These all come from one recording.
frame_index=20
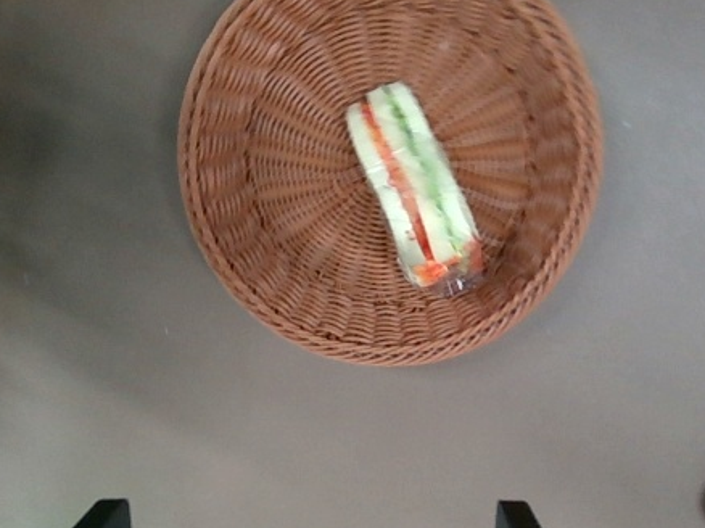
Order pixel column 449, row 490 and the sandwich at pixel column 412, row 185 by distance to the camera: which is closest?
Pixel column 449, row 490 and the sandwich at pixel column 412, row 185 differ in depth, and the closer of them is the sandwich at pixel column 412, row 185.
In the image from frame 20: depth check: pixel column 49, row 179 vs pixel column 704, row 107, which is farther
Checking pixel column 49, row 179 against pixel column 704, row 107, the farther from the camera turns out to be pixel column 49, row 179.
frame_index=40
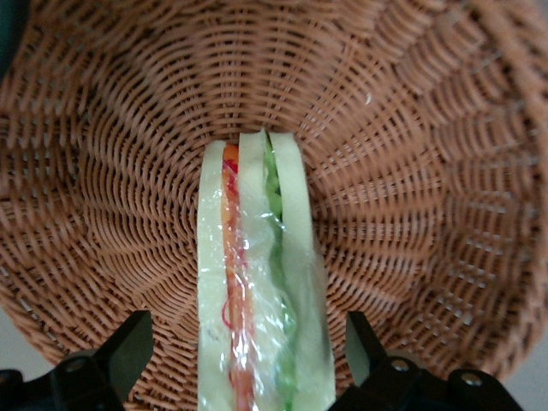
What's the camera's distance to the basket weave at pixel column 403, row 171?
From the lens, the basket weave at pixel column 403, row 171 is about 170 mm away.
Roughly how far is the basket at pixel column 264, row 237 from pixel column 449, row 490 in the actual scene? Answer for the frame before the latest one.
The Euclidean distance from the basket at pixel column 264, row 237 to pixel column 449, row 490 measures 276 mm.
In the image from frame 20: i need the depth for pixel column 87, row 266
The distance from the camera to pixel column 87, row 266 is 545 mm.
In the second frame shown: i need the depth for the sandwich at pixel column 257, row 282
Judging by eye, the sandwich at pixel column 257, row 282 is 128 mm from the camera.
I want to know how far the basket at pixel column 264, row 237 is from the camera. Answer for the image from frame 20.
The depth of the basket at pixel column 264, row 237 is 501 mm.
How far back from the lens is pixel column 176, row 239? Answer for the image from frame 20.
Pixel column 176, row 239 appears at a camera distance of 527 mm.
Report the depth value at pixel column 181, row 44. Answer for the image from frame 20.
The picture puts pixel column 181, row 44 at a depth of 489 mm.
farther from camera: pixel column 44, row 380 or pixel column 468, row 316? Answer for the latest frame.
In terms of distance to the camera, between pixel column 44, row 380 and pixel column 468, row 316 the larger belongs to pixel column 468, row 316.
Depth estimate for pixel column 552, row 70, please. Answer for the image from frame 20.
The z-distance from the camera to pixel column 552, row 70 is 411 mm.
